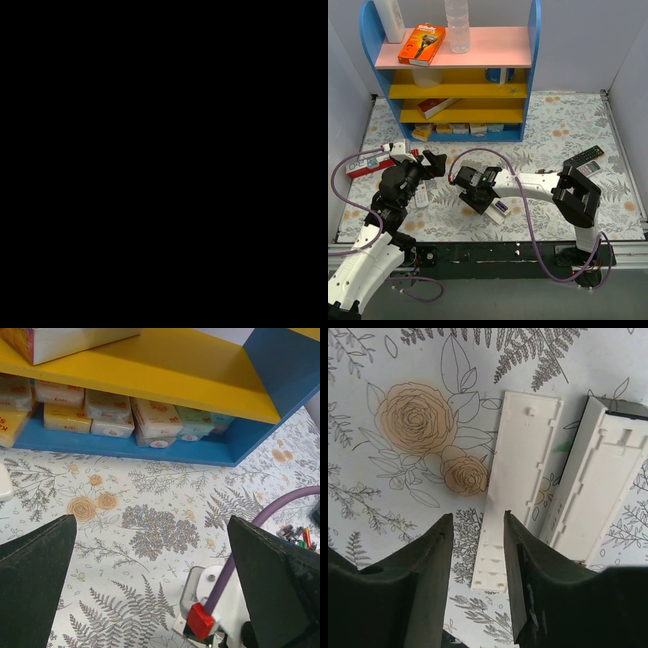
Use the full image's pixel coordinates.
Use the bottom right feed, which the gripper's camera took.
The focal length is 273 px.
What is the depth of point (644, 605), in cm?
3.1
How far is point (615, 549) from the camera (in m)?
0.187
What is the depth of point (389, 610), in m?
0.052
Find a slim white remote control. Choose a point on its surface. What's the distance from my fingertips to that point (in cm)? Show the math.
Where the fingertips would meet: pixel (478, 520), depth ~ 14.9 cm
Slim white remote control: pixel (603, 479), depth ~ 13.0 cm
Ahead = object depth - fingertip depth = 13.0 - 14.9 = -1.9 cm
Right of the fingertips ~ 6.0 cm
Down from the fingertips ~ -2.2 cm
Total distance = sqrt(ahead**2 + right**2 + down**2) = sqrt((-1.9)**2 + 6.0**2 + (-2.2)**2) = 6.7 cm
